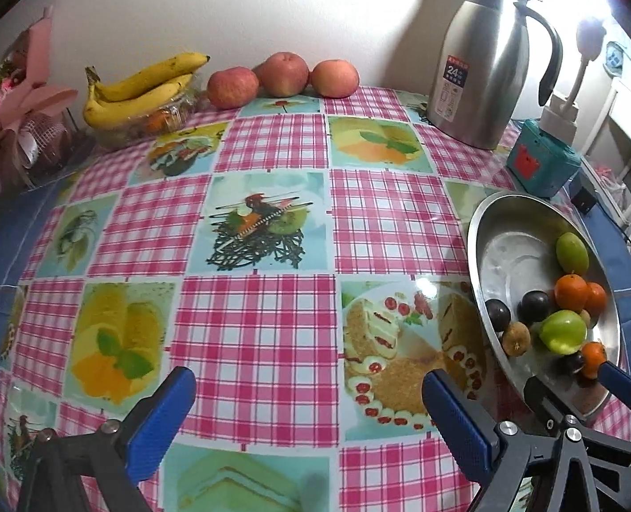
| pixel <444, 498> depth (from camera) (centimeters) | 10.8 |
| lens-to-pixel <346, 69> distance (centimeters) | 33.1 |
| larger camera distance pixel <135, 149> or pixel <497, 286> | pixel <135, 149> |
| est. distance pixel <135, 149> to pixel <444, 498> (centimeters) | 51.4 |
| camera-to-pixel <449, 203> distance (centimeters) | 25.0 |
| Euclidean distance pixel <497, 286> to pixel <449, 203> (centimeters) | 9.6 |
